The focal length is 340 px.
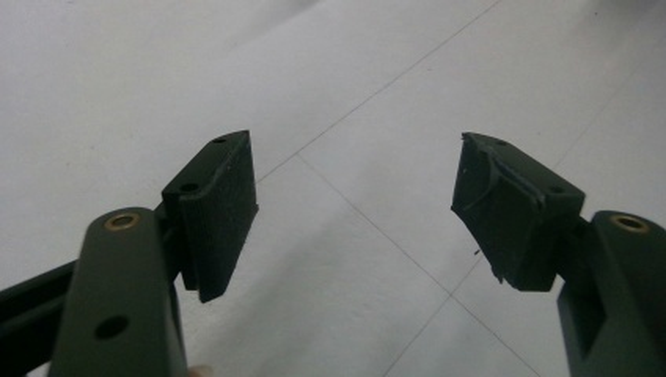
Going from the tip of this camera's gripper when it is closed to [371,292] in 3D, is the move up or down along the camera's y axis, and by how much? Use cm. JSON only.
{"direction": "down", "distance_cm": 4.6}

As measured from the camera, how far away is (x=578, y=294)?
69 mm

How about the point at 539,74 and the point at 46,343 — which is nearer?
the point at 46,343

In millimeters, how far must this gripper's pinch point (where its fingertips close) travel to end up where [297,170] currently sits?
58

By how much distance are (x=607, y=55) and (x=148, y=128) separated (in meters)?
0.264

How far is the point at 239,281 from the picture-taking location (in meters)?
0.135

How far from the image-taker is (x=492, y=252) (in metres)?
0.093

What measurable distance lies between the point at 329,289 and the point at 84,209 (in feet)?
0.368

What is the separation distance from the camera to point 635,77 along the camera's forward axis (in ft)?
0.638

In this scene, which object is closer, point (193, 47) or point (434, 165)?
point (434, 165)

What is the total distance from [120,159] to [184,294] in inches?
2.96

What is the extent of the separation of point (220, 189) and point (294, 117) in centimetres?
10.0

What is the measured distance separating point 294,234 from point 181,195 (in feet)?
0.242

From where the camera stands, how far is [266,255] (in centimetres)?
14.1

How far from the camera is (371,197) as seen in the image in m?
0.156

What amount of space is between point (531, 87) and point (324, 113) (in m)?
0.117

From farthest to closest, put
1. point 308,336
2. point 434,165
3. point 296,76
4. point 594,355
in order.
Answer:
point 296,76 → point 434,165 → point 308,336 → point 594,355

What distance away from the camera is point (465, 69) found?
0.195 m

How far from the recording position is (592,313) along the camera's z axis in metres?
0.065

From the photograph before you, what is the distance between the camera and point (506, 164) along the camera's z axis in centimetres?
8.6

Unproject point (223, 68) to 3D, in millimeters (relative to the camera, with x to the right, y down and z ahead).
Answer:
(-62, -68, 192)

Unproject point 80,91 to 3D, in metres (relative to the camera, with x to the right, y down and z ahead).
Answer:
(-0.134, -0.052, 0.180)

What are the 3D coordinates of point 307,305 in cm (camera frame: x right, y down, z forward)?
(-1.0, 4.5, 13.2)

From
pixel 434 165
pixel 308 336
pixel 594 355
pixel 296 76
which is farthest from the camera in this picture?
pixel 296 76

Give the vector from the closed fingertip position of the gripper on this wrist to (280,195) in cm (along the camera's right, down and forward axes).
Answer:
(-2.9, 0.8, 4.7)

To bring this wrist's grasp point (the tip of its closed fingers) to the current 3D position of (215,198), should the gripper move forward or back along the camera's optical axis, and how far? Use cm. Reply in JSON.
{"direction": "back", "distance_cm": 2.6}

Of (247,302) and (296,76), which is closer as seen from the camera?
(247,302)
